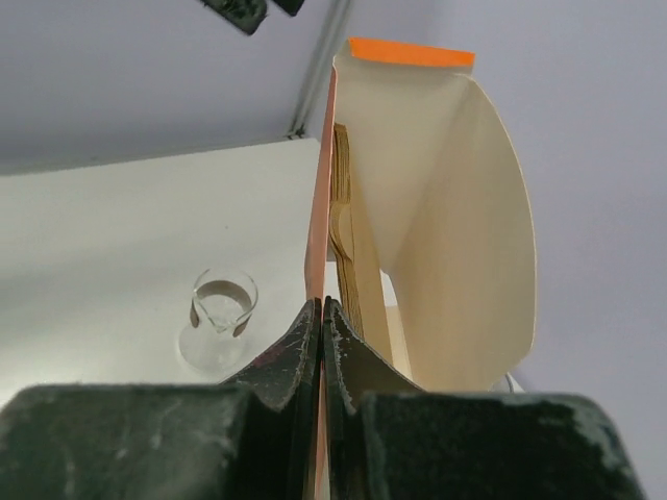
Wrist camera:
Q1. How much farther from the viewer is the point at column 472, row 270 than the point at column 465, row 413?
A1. 0.145 m

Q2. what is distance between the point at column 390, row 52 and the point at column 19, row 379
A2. 0.532 m

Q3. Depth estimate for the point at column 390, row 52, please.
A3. 0.140 m

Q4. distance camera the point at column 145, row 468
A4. 0.029 m

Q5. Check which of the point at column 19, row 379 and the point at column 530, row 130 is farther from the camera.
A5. The point at column 530, row 130

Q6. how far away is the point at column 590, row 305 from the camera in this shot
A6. 0.606 m

